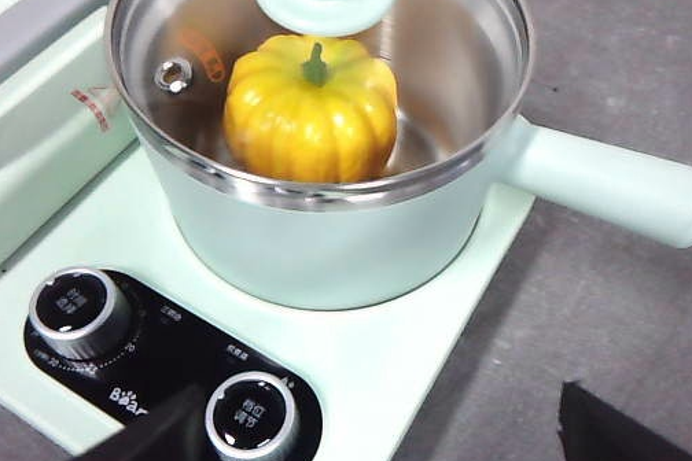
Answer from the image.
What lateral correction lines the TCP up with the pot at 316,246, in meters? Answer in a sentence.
The TCP must translate sideways to align with the pot at 316,246, by 0.024 meters left.

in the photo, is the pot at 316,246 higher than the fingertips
Yes.

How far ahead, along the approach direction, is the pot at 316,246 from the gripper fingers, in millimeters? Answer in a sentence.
The axial distance from the jaws to the pot at 316,246 is 108 millimeters.

